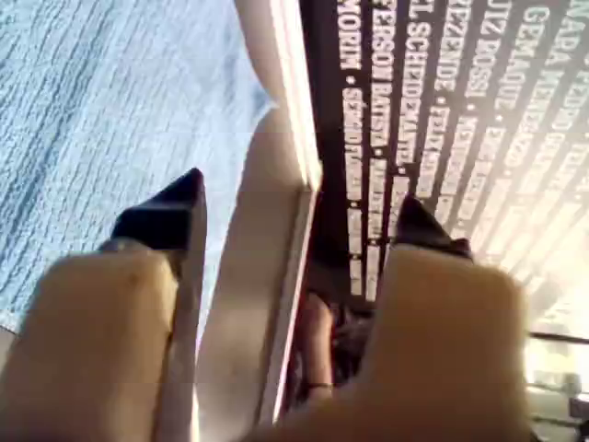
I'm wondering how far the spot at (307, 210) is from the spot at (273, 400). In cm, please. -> 29.6 cm
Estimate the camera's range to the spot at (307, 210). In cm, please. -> 78.7 cm
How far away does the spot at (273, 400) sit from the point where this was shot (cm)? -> 68.1 cm
